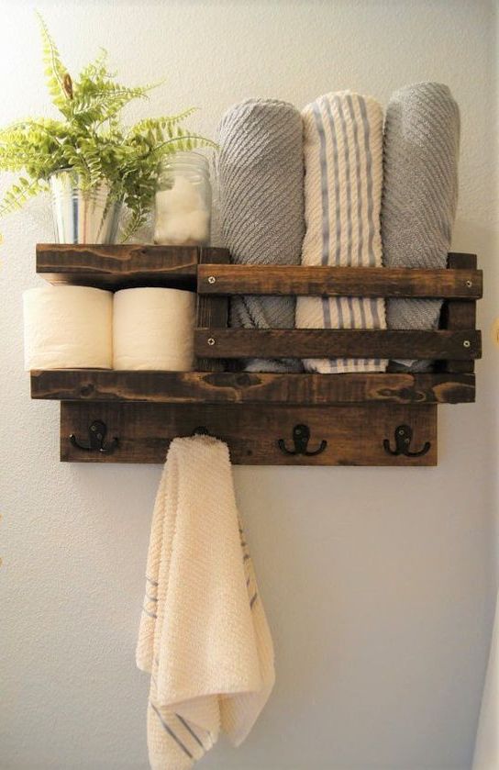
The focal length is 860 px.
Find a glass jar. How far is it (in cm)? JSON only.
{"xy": [183, 201], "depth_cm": 111.2}
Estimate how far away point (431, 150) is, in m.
1.070
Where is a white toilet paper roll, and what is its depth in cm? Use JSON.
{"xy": [68, 328], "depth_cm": 107.7}
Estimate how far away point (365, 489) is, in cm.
124.2
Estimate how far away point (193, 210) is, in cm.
111.7
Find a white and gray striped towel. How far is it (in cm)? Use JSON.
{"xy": [343, 212], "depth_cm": 108.3}
